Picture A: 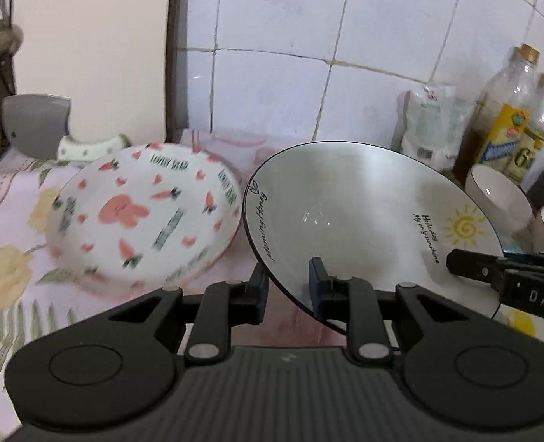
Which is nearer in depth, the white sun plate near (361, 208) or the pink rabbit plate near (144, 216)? The white sun plate is nearer the lens.
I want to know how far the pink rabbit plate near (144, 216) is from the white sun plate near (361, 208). Roughly 209 mm in a straight line.
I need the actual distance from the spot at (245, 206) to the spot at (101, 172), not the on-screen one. 214 mm or so.
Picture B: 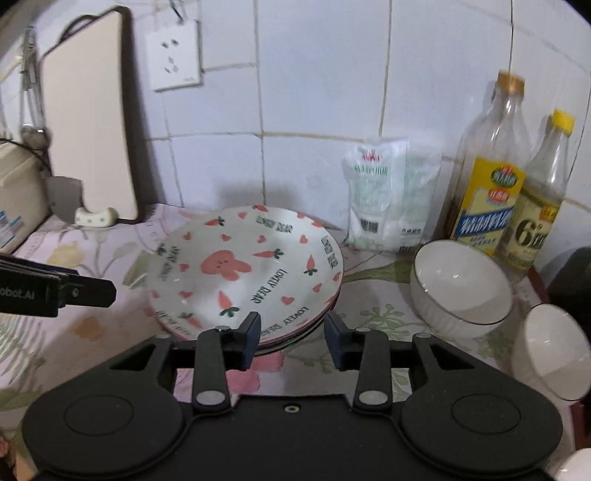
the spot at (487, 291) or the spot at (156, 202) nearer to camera It looks like the spot at (487, 291) is nearer.
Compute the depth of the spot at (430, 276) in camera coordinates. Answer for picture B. About 273 mm.
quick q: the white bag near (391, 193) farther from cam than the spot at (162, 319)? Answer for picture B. yes
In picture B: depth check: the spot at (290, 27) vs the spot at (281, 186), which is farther That would be the spot at (281, 186).
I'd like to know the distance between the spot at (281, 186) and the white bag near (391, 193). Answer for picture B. approx 153 mm
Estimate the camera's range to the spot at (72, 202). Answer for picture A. Its depth is about 254 mm.
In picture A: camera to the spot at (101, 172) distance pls I'd say 288 mm.
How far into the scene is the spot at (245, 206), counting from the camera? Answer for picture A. Approximately 180 mm.
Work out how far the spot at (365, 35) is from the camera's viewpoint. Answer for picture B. I'd estimate 219 mm.
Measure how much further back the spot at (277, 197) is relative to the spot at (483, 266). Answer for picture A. The spot at (277, 197) sits 60 mm further back.
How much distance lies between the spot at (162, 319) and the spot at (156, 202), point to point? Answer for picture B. That's roughly 308 mm.
